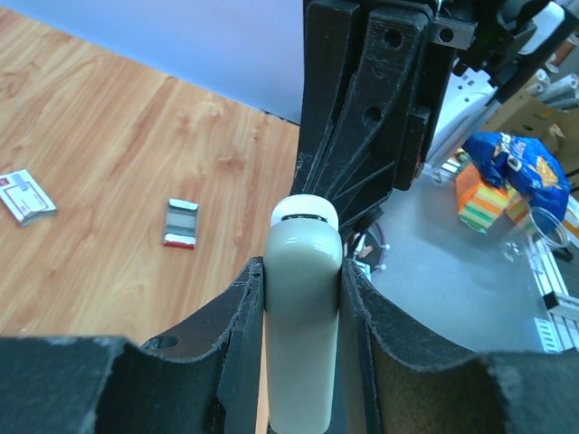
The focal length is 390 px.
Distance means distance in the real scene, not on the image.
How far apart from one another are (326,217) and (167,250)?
37.3cm

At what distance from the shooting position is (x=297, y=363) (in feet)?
0.481

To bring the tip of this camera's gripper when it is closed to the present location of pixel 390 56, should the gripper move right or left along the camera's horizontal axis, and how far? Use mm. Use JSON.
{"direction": "right", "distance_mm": 37}

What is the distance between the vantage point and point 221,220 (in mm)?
550

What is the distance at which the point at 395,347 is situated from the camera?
70mm

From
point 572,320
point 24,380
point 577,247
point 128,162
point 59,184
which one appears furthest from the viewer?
point 577,247

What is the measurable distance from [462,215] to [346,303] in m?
0.731

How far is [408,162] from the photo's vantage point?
0.208 metres

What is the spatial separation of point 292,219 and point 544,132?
2869 mm

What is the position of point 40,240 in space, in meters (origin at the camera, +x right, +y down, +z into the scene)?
(-0.275, 0.026, 0.442)

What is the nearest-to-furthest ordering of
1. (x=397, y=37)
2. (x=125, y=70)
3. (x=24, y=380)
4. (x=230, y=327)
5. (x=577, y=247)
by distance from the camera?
(x=24, y=380)
(x=230, y=327)
(x=397, y=37)
(x=125, y=70)
(x=577, y=247)

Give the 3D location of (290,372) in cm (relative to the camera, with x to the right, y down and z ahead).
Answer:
(0.1, 5.9, 14.9)

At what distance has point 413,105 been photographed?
194 millimetres

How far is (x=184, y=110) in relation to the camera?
653 mm

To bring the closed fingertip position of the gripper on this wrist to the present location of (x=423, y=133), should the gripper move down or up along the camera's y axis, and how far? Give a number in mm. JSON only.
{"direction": "up", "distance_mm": 61}

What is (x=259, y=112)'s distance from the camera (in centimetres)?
72.6

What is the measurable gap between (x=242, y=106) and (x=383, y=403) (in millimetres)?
705

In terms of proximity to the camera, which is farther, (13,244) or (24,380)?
(13,244)

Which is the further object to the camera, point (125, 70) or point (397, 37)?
point (125, 70)

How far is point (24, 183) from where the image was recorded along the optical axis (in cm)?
46.1

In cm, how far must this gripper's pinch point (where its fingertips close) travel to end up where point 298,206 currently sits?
2.7

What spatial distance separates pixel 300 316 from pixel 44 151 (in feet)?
1.645

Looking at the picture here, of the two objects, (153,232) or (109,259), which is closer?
(109,259)

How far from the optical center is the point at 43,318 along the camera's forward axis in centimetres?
39.6

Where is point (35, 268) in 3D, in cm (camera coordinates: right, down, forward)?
(-26.8, 5.5, 42.1)

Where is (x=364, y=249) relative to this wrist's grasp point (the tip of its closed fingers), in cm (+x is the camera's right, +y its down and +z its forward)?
(11.2, 3.2, 45.9)

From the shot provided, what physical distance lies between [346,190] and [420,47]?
72 millimetres
